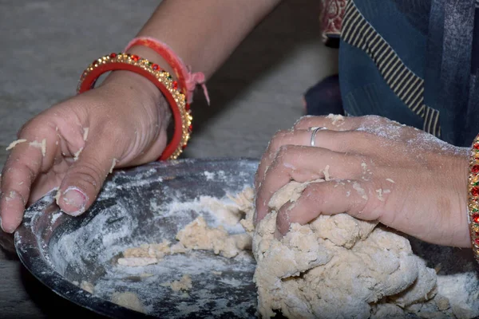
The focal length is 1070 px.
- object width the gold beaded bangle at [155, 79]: 61 mm
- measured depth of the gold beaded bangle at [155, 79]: 563 mm
